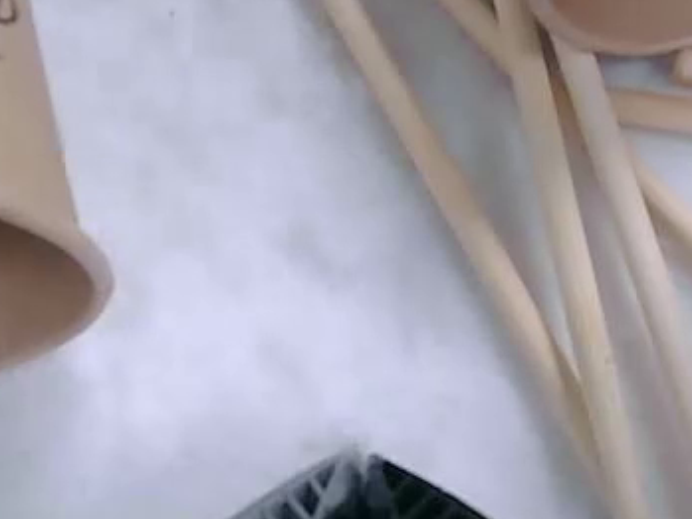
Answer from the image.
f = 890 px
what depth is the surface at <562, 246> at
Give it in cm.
about 13.5 centimeters

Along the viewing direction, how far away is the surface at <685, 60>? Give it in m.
about 0.138 meters

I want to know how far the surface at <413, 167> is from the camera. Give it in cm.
about 14.5 centimeters

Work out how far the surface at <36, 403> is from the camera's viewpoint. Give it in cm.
about 14.4 centimeters

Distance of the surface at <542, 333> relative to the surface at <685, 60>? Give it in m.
about 0.048 meters

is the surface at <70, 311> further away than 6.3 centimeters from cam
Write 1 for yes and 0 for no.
1

